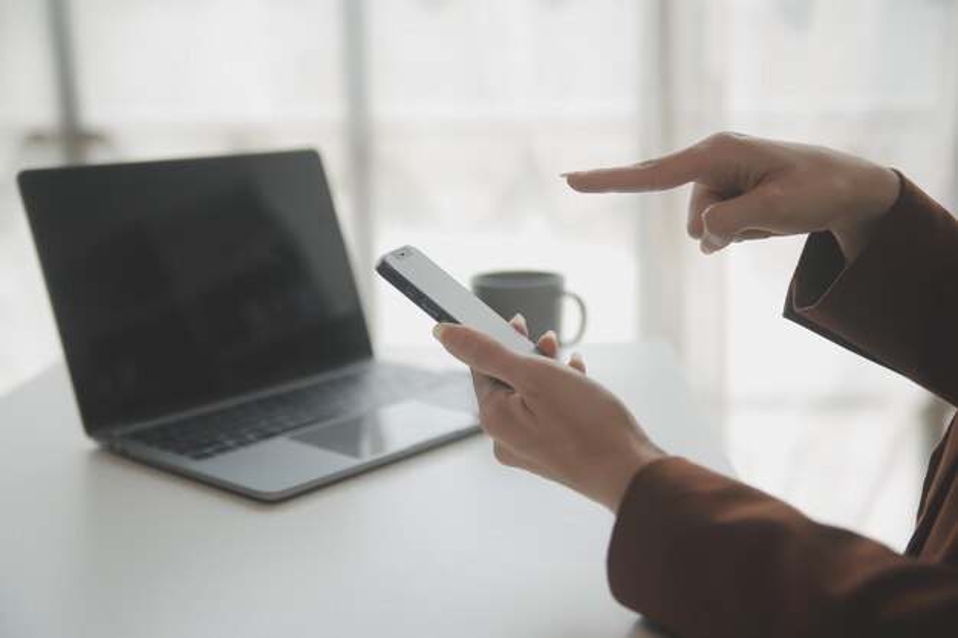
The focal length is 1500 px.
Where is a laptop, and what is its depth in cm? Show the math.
Position in the image: (225, 325)
Opposite edges: (23, 173), (409, 453)
Apparent span = √((409 - 23)² + (453 - 173)²) = 477 px
Real span ≈ 36.2 cm
Depth = focal length × real span / apparent span = 1500 × 36.2 / 477 = 113.8 cm
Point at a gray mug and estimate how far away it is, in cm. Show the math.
Position in the image: (530, 300)
Opposite edges: (473, 277), (585, 322)
Apparent span = √((585 - 473)² + (322 - 277)²) = 121 px
Real span ≈ 9.7 cm
Depth = focal length × real span / apparent span = 1500 × 9.7 / 121 = 120.2 cm
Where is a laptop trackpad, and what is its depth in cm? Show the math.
Position in the image: (389, 430)
Opposite edges: (293, 439), (476, 416)
Apparent span = √((476 - 293)² + (439 - 416)²) = 184 px
Real span ≈ 13.3 cm
Depth = focal length × real span / apparent span = 1500 × 13.3 / 184 = 108.4 cm
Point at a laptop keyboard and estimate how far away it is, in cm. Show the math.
Position in the image: (285, 413)
Opposite edges: (132, 438), (441, 377)
Apparent span = √((441 - 132)² + (438 - 377)²) = 315 px
Real span ≈ 23.6 cm
Depth = focal length × real span / apparent span = 1500 × 23.6 / 315 = 112.4 cm
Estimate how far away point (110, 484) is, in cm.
101.6
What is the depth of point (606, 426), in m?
0.828
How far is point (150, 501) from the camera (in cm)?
98.5
